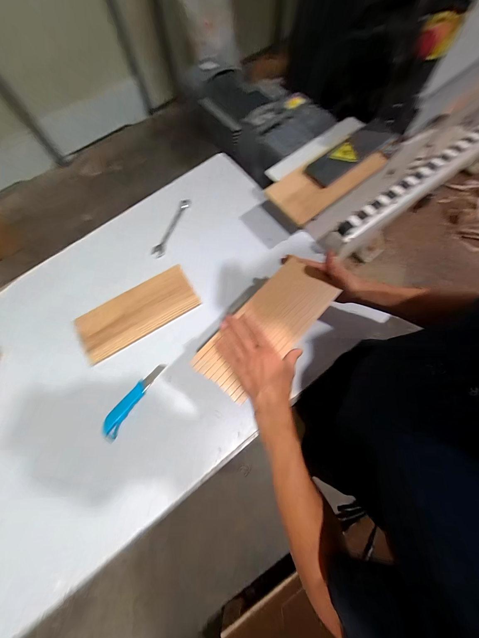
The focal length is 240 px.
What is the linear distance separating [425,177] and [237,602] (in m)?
1.812

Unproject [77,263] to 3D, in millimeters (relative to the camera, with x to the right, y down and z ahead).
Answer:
(-422, -145, 619)

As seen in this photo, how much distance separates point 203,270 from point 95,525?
0.631 m

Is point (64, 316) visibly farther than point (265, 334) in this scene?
Yes

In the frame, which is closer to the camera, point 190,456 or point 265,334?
point 265,334

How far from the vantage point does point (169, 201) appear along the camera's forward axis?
2.305ft

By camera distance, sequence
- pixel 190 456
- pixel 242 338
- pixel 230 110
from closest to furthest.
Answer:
pixel 242 338 < pixel 190 456 < pixel 230 110

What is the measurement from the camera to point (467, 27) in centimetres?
43.8

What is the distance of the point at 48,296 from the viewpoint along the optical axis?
612mm

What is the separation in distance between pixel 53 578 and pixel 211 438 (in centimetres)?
38.1

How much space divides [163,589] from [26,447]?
1533mm

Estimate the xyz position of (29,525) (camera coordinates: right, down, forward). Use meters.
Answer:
(-0.439, 0.431, 0.495)

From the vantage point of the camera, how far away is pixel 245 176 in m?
0.741

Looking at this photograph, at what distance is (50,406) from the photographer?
0.581m

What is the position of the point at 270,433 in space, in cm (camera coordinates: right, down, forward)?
(4.6, 16.8, 34.8)

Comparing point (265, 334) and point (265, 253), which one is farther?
point (265, 253)

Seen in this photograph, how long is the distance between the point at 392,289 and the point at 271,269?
0.315 metres

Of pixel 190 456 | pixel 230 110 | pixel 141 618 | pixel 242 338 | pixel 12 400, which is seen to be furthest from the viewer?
pixel 141 618

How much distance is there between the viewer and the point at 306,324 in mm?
458

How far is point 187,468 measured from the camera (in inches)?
19.98

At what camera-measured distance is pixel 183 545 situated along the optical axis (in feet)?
5.087

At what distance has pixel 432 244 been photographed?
174.7 centimetres

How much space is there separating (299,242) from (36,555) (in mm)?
906
